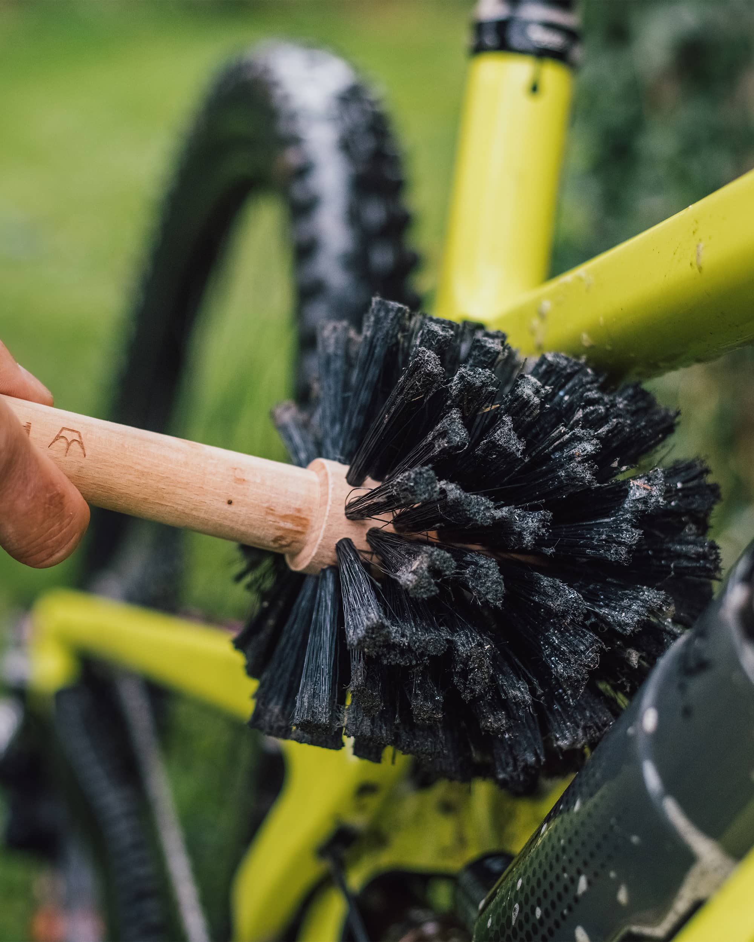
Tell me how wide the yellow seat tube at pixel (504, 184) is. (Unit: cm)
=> It's about 3.1 cm across.
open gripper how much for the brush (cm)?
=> I'd estimate 10.4 cm.
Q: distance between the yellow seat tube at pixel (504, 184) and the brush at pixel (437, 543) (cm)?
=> Straight line: 14.6 cm.
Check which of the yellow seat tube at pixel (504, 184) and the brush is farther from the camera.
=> It's the yellow seat tube.
